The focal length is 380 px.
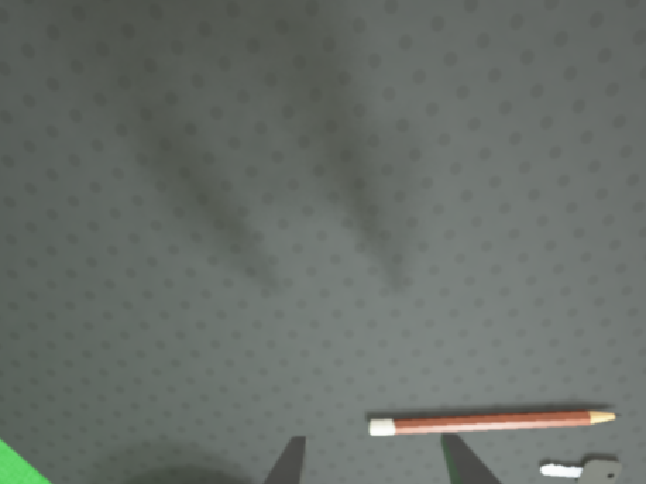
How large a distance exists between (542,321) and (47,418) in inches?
10.66

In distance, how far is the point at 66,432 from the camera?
21.7cm

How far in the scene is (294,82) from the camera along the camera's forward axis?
0.15 metres

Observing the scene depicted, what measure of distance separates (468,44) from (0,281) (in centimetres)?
23.0

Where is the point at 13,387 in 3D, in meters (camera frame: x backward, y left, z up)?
(-0.209, 0.166, -0.080)

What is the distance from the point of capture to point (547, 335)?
6.89 inches

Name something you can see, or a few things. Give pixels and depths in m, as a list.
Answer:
- key (588,472): 0.195 m
- pencil (487,422): 0.186 m

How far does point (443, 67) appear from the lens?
0.477ft

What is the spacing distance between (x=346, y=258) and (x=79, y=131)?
0.395 ft

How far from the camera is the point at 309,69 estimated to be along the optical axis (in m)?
0.15

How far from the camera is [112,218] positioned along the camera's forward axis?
0.17m

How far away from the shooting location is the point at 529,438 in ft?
0.64

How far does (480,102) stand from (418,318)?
9.7 centimetres

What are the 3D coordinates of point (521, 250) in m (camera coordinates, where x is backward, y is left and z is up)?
(-0.164, -0.090, -0.004)

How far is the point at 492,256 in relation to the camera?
0.543 ft
